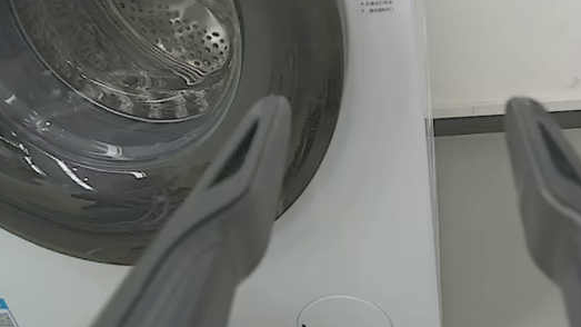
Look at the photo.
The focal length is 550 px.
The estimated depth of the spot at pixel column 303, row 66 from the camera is 460 mm.
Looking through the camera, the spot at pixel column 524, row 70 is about 1054 mm away.
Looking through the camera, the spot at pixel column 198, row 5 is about 547 mm away.
